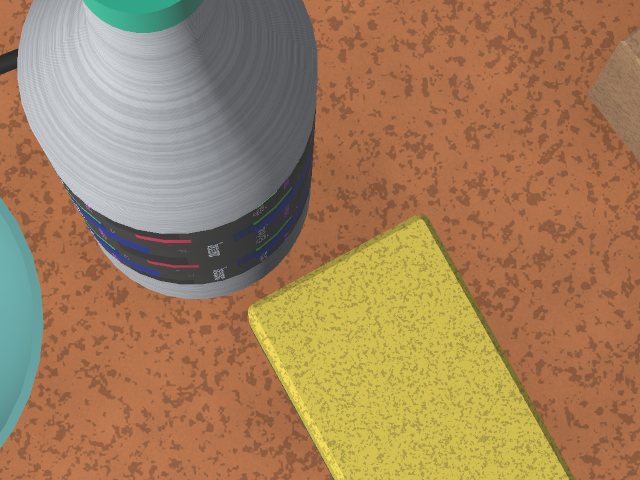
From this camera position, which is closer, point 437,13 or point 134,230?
point 134,230

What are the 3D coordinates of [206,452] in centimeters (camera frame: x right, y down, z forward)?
(-3.7, 7.0, 74.7)

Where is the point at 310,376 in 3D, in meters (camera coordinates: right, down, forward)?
(-0.003, 0.043, 0.712)

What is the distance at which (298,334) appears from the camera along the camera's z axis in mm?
714

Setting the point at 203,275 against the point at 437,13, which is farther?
the point at 437,13

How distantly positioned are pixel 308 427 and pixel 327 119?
109 millimetres

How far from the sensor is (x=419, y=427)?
71.1cm

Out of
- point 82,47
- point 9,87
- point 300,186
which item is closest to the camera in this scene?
point 82,47

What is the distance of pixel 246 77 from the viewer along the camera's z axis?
0.540 metres

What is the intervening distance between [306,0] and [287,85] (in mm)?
214

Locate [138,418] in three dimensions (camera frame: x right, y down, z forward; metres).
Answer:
(-0.060, 0.059, 0.748)

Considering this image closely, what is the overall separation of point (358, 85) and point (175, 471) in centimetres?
14.3

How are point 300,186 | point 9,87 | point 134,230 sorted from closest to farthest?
1. point 134,230
2. point 300,186
3. point 9,87

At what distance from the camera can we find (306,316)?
0.715m

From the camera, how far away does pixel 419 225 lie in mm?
720

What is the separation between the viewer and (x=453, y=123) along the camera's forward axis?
76.3cm

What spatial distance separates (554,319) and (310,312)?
0.090 metres

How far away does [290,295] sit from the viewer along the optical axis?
71.6 cm

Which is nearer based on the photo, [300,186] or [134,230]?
[134,230]

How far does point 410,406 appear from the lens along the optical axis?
711 mm

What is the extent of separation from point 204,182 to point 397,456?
0.178 meters

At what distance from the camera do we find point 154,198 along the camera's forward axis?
1.850 feet

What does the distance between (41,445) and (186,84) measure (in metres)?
0.252
